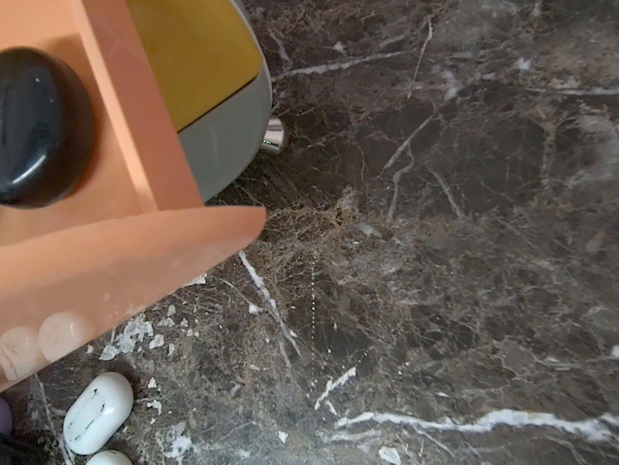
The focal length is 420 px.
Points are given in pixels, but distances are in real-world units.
**Question:** Say how far point column 72, row 283 is from point column 187, row 306. No need to be exact.
**Answer:** 244 mm

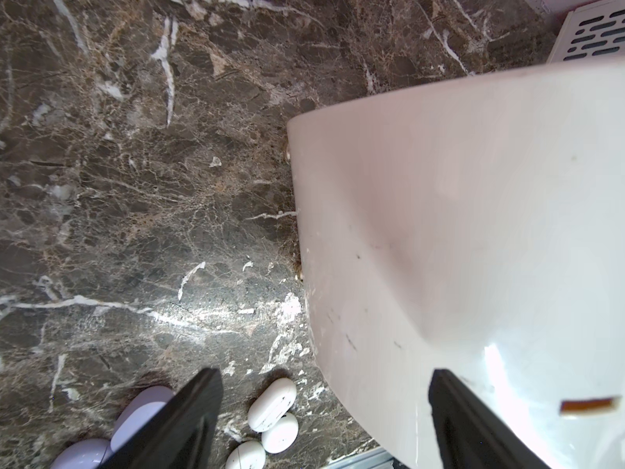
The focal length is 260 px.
**Question:** Say how far point column 32, row 276 is from point column 100, row 228. No need to be exact.
**Answer:** 57 mm

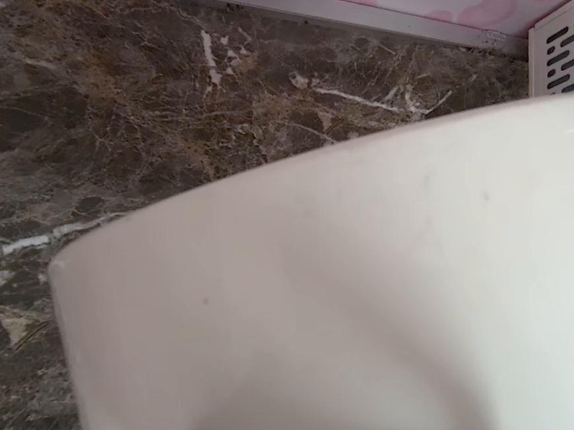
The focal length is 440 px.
**Question:** Say how far point column 98, row 53 is from point column 289, row 112. No need to be exact.
**Answer:** 129 mm

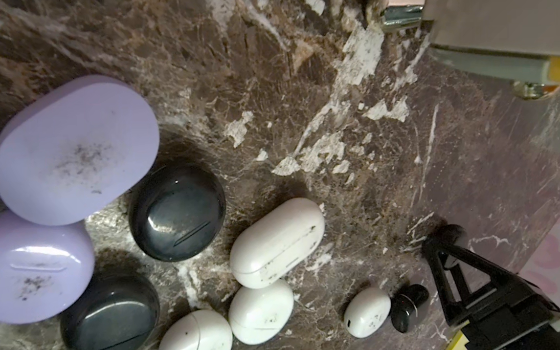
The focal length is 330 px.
**Question:** Say how far point column 302, row 232 is from point column 1, row 243. No need to be exact.
**Answer:** 150 mm

